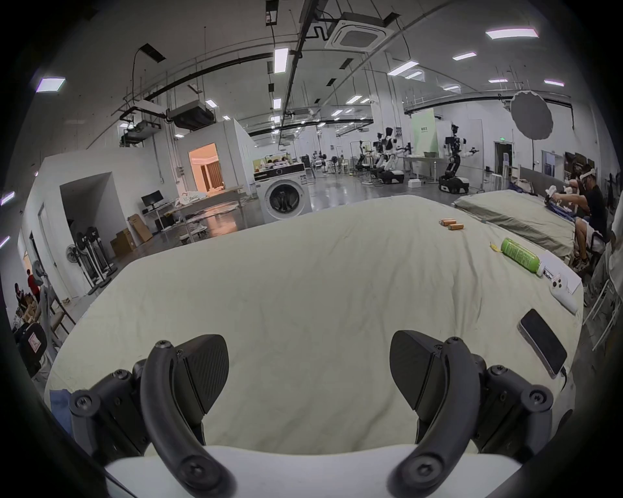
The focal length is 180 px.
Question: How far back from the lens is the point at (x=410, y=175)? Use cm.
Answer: 535.5 cm

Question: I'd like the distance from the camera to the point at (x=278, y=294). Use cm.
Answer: 42.8 cm

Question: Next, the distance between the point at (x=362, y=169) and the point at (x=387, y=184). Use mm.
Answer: 3344 mm

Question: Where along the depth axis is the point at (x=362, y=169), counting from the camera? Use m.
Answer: 7.320 m

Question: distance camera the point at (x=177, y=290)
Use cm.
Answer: 49.4 cm

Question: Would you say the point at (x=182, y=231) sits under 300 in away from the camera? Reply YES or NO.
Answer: YES

